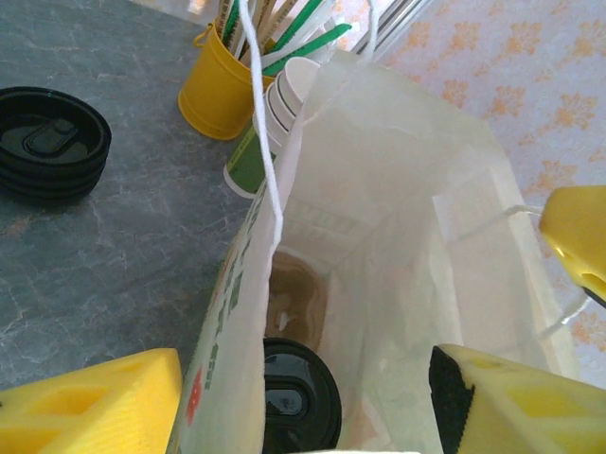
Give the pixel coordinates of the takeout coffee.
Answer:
(301,402)

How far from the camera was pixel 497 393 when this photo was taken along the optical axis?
0.07m

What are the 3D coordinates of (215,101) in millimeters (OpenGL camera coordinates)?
(-97, 148, -436)

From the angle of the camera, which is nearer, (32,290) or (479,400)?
(479,400)

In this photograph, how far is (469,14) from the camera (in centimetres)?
62.5

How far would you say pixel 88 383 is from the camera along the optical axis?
0.07m

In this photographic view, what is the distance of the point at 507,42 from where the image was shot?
58.1 cm

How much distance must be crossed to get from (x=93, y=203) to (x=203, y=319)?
15.1 centimetres

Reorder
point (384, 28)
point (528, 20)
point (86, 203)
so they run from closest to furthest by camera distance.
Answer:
1. point (86, 203)
2. point (528, 20)
3. point (384, 28)

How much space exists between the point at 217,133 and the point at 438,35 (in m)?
0.47

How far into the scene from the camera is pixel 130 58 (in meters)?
0.46

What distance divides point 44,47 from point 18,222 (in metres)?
0.21

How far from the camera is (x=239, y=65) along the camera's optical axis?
394 mm

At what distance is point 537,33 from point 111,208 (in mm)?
633

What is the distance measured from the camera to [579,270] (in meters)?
0.12

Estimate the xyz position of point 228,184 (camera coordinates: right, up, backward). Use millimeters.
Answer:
(-86, 53, -458)

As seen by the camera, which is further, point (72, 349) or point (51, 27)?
point (51, 27)

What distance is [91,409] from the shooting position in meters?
0.06
